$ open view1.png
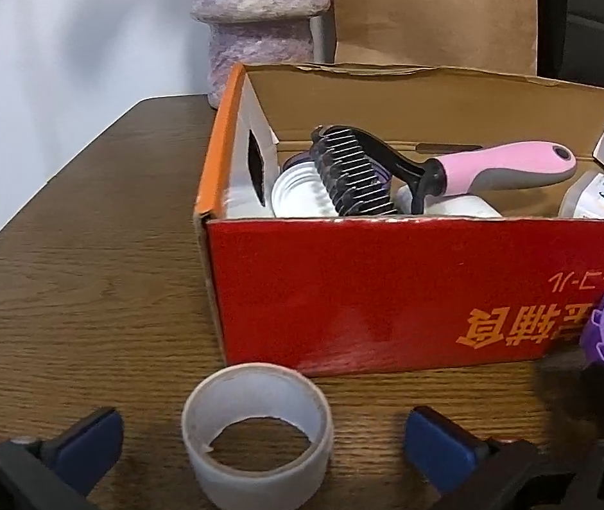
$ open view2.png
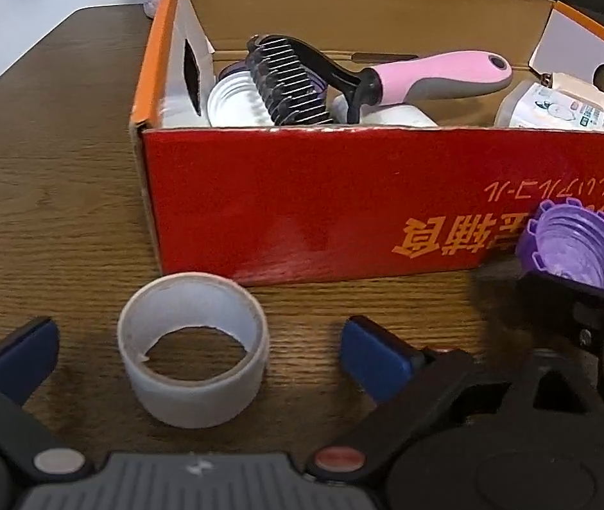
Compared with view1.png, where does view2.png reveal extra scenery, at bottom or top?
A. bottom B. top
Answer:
A. bottom
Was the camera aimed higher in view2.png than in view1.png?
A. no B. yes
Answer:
A. no
